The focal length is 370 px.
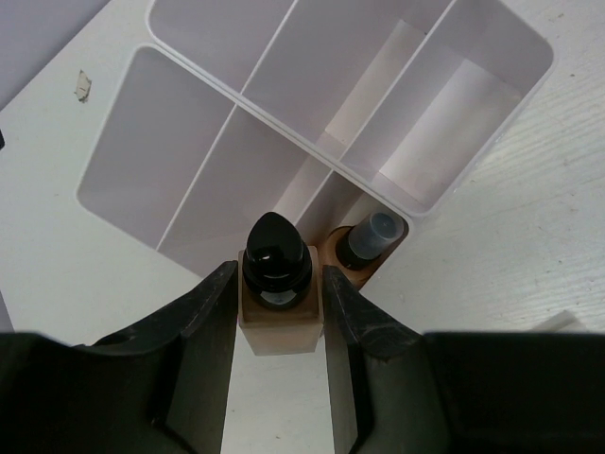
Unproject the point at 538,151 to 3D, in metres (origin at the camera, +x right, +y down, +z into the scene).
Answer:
(0.146, -0.047, 0.220)

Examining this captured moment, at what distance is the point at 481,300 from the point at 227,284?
191 millimetres

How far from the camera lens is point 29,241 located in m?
0.44

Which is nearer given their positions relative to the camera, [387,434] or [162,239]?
[387,434]

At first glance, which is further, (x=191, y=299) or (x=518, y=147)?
(x=518, y=147)

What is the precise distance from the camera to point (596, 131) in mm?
207

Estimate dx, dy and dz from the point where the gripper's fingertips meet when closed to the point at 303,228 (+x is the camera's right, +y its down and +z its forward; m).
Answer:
(0.010, -0.018, 0.051)

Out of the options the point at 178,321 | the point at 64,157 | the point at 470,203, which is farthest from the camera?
the point at 64,157

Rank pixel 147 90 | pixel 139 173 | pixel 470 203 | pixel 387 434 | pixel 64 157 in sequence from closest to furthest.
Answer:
pixel 387 434, pixel 147 90, pixel 139 173, pixel 470 203, pixel 64 157

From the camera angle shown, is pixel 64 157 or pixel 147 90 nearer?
pixel 147 90

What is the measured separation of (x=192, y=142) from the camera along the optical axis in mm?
228

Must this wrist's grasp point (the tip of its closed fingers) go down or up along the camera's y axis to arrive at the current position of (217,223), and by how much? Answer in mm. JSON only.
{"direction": "up", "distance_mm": 21}

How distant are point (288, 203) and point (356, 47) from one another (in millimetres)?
120

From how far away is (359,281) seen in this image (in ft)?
0.67

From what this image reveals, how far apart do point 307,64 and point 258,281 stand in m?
0.13

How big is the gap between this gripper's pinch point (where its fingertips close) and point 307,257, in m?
0.02

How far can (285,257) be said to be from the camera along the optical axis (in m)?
0.12

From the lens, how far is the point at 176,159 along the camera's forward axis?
9.00 inches

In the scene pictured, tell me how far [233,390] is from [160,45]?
285mm

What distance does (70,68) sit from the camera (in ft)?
1.25

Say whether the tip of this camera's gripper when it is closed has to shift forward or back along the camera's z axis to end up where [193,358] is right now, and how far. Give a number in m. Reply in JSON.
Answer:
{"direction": "back", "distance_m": 0.068}

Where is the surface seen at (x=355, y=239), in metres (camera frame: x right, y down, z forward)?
(0.032, 0.005, 0.198)

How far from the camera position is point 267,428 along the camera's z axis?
1.066 ft

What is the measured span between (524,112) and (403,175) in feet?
0.26

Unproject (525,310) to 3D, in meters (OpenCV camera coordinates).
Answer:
(0.145, 0.050, 0.232)

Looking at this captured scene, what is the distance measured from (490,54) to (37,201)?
18.62 inches

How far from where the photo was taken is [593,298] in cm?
21.6
